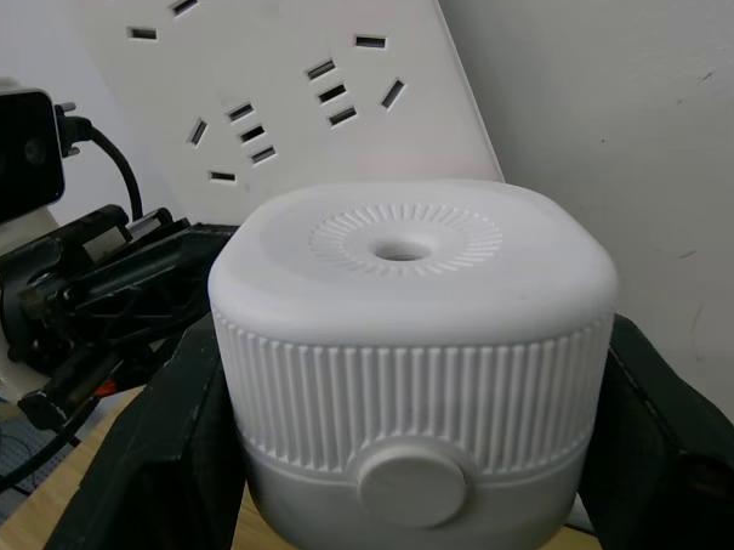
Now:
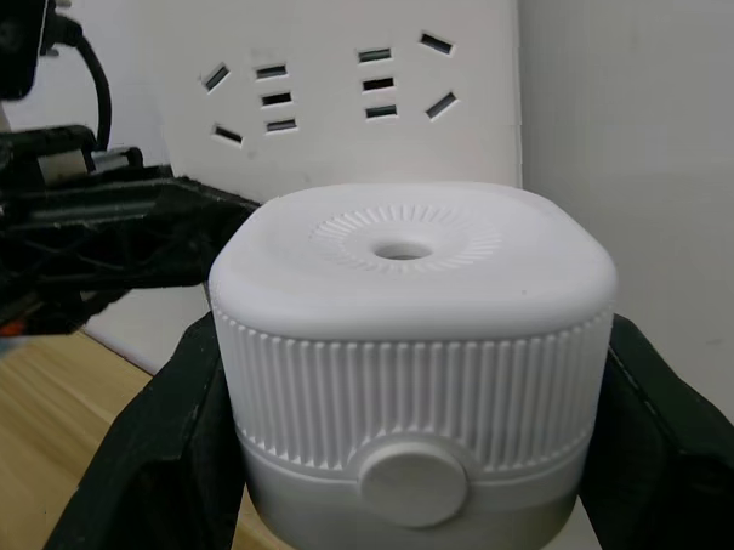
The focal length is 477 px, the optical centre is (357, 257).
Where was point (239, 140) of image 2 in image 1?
[233, 178]
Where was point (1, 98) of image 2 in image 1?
[45, 203]
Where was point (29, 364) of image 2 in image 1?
hidden
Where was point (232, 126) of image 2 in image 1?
[223, 168]
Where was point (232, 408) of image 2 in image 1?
on the gripper
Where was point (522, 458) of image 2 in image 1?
on the gripper
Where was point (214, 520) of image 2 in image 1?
on the gripper
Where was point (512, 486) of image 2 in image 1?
on the gripper
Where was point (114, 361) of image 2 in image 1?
hidden
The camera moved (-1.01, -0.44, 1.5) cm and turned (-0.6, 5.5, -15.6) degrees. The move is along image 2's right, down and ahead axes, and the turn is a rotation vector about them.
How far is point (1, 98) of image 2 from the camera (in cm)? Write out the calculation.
In image 1: (45, 203)
Lens distortion: small
Corrected for the turn = (45, 203) rotated by (0.6, -5.5, 15.6) degrees = (4, 100)
Shift in x = 4 - 1 = 3 px, too small to triangulate
Depth by eye ~ 13.1 cm
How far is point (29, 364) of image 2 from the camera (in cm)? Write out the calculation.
In image 1: hidden, so can't triangulate
Depth by eye ~ 49.4 cm
